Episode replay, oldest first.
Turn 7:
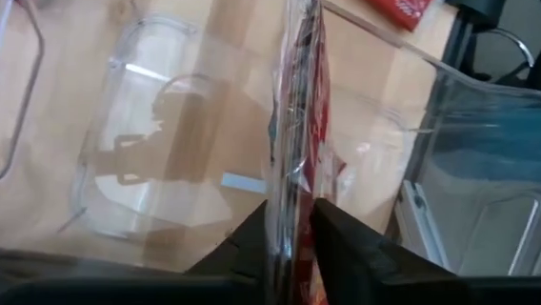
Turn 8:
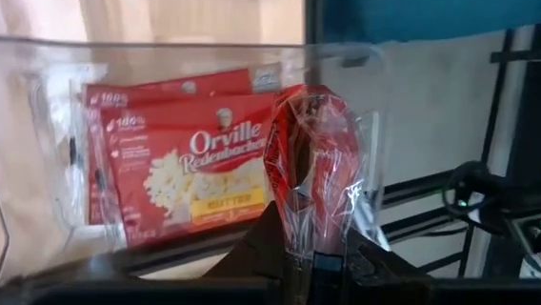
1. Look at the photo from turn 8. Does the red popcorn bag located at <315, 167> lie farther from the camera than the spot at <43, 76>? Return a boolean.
False
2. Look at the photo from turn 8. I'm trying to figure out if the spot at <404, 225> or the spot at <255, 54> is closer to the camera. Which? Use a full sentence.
Between the spot at <404, 225> and the spot at <255, 54>, the one closer to the camera is the spot at <255, 54>.
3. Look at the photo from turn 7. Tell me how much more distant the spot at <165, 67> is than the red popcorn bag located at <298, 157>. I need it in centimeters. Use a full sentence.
Along the viewing axis, the spot at <165, 67> lies beyond the red popcorn bag located at <298, 157> by 10.3 centimeters.
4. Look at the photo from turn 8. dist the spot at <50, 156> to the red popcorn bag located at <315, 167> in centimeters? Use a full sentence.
The direct distance between the spot at <50, 156> and the red popcorn bag located at <315, 167> works out to 24.7 centimeters.
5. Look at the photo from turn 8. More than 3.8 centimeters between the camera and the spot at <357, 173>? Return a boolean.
True
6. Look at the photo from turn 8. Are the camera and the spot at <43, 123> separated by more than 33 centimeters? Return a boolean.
False
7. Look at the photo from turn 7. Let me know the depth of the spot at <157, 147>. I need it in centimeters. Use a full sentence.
The camera sees the spot at <157, 147> at a depth of 20.2 centimeters.
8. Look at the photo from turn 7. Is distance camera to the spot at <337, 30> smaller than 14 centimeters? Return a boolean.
False
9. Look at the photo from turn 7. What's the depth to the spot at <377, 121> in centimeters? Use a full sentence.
The distance from the camera to the spot at <377, 121> is 24.8 centimeters.
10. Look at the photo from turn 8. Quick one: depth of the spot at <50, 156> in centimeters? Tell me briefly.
The scene depth at the spot at <50, 156> is 23.8 centimeters.
